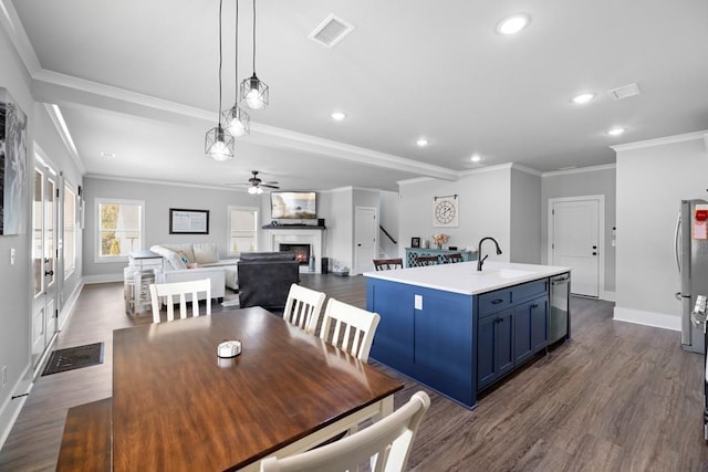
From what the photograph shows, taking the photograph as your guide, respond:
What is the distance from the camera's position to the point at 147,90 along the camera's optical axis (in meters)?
2.86

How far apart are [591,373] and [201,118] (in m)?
4.54

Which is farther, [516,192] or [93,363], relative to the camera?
[516,192]

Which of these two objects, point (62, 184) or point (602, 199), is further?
point (602, 199)

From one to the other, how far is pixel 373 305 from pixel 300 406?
2.01 metres

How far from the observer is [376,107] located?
10.8 feet

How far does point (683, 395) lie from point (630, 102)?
8.66 ft

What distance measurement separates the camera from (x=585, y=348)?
3.44 meters

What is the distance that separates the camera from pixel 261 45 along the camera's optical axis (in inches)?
86.7

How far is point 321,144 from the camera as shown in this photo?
14.4ft

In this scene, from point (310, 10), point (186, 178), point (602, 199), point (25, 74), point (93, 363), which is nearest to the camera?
point (310, 10)

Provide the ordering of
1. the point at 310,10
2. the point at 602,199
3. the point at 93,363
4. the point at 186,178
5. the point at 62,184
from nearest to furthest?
the point at 310,10 < the point at 93,363 < the point at 62,184 < the point at 602,199 < the point at 186,178

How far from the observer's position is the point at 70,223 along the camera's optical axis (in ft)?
16.8

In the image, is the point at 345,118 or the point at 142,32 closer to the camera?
the point at 142,32

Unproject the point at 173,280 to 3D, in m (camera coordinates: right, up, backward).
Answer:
(-2.80, -0.68, -4.88)

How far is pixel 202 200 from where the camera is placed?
341 inches

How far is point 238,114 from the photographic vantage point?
175 cm

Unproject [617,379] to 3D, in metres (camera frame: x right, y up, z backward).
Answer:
(2.28, -1.25, -2.73)

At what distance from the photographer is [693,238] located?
3.35m

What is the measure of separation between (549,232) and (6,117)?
761 cm

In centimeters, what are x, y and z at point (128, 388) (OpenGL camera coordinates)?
(-80, -55, -113)

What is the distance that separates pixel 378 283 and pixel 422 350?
2.27 feet

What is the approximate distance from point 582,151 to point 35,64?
21.2 feet
